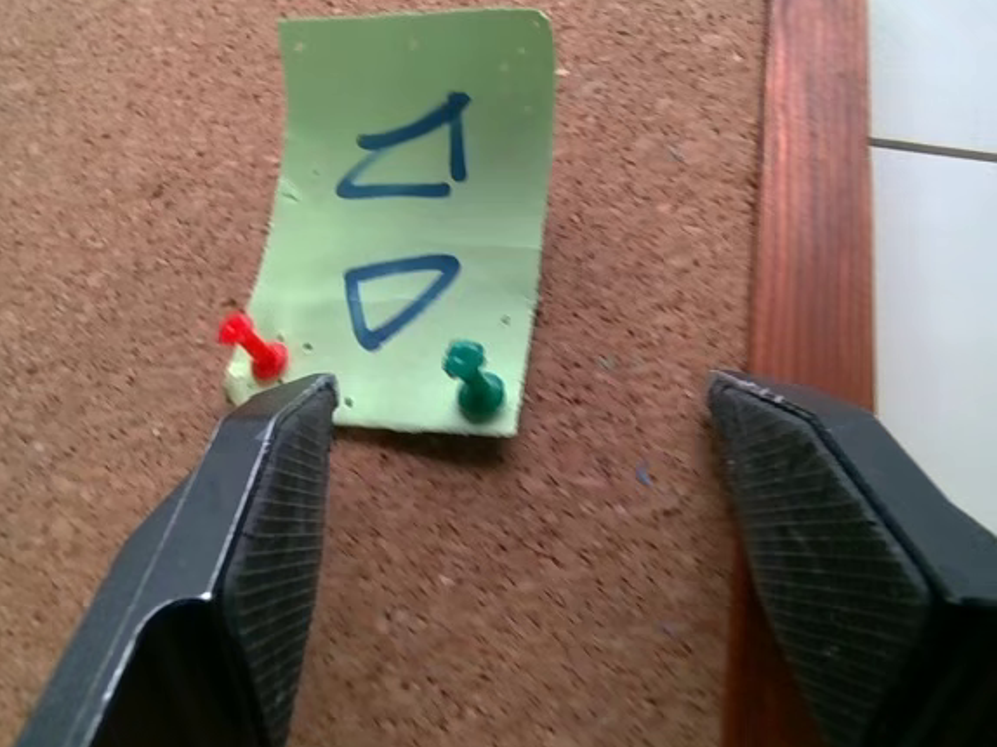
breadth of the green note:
5.2 cm.
